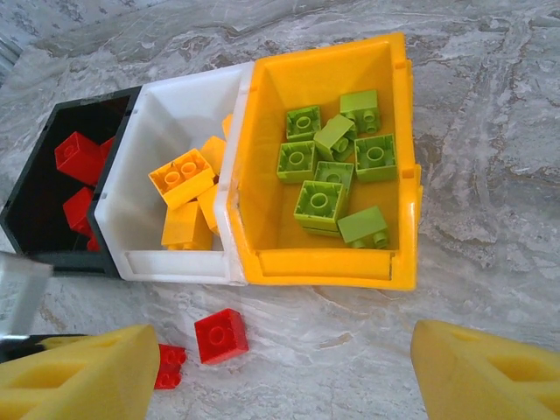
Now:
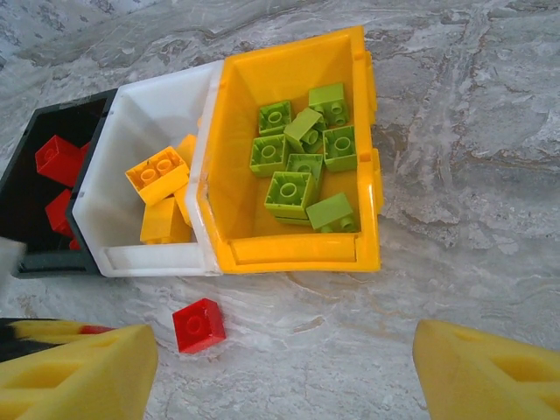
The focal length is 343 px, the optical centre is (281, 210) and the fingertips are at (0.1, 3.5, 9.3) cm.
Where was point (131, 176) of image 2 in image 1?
[155, 178]
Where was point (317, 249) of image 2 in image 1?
[349, 265]
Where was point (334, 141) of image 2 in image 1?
[366, 150]
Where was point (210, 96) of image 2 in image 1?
[240, 99]
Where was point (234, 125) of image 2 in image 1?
[261, 129]
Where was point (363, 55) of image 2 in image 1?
[404, 64]
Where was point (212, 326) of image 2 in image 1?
[235, 338]
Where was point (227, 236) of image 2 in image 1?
[255, 247]
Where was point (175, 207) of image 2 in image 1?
[198, 212]
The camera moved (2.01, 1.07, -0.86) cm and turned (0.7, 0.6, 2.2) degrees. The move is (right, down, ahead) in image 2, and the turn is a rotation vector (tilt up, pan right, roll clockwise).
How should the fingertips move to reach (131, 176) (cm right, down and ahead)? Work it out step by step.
Match in image 1: (155, 178)
Lens distortion: small
Corrected for the turn = (155, 178) rotated by (-0.7, -0.6, -2.2) degrees = (150, 187)
Shift in x = 150 − 131 = 19 px
Pixels from centre = 150 − 281 = -131 px
Depth = (focal length × move right − pixels from centre × move ahead) / shift = (343 × 2.01 − (-131) × (-0.86)) / 19 = (689.43 − 112.66) / 19 = 576.77 / 19 = 30.4 cm
Right of the camera = (x − centre x) × depth / focal length = (131 − 281) × 30.4 / 343 = -13.3 cm
Down from the camera = (y − centre y) × depth / focal length = (176 − 210) × 30.4 / 343 = -3.0 cm
Offset = (right, down, depth) − fingertips = (-13.3, -3.0, 30.4) − (0.1, 3.5, 9.3) = (-13.4, -6.5, 21.1) cm
Between the fingers? no
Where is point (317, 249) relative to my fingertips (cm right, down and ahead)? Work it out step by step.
Match in image 1: (349, 265)
Lens distortion: small
Corrected for the turn = (349, 265) rotated by (-0.7, -0.6, -2.2) degrees = (348, 267)
Shift in x = 348 − 317 = 31 px
Pixels from centre = 348 − 281 = 67 px
Depth = (focal length × move right − pixels from centre × move ahead) / shift = (343 × 2.01 − 67 × (-0.86)) / 31 = (689.43 − (-57.62)) / 31 = 747.05 / 31 = 24.1 cm
Right of the camera = (x − centre x) × depth / focal length = (317 − 281) × 24.1 / 343 = 2.5 cm
Down from the camera = (y − centre y) × depth / focal length = (249 − 210) × 24.1 / 343 = 2.7 cm
Offset = (right, down, depth) − fingertips = (2.5, 2.7, 24.1) − (0.1, 3.5, 9.3) = (2.4, -0.8, 14.8) cm
Between the fingers? no
